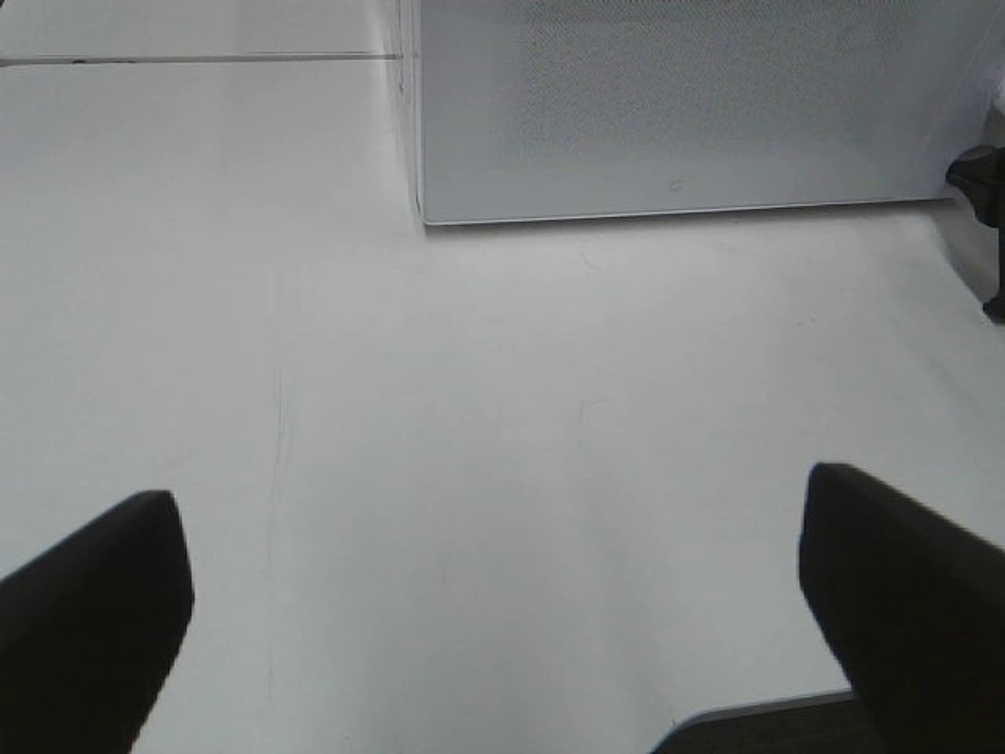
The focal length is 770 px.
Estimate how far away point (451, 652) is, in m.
0.354
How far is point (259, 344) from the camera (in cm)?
46.7
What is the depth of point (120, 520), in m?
0.105
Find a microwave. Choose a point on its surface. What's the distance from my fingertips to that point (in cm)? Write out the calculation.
Where the fingertips would meet: at (499, 546), depth ≈ 12.1 cm
Microwave: at (676, 110), depth ≈ 49.0 cm
Forward = object depth - fingertip depth = 49.0 - 12.1 = 36.9 cm
Right of the fingertips ≈ 11.1 cm
Down from the fingertips ≈ -17.8 cm
Distance = √(forward² + right² + down²) = √(36.9² + 11.1² + (-17.8)²) = 42.4 cm
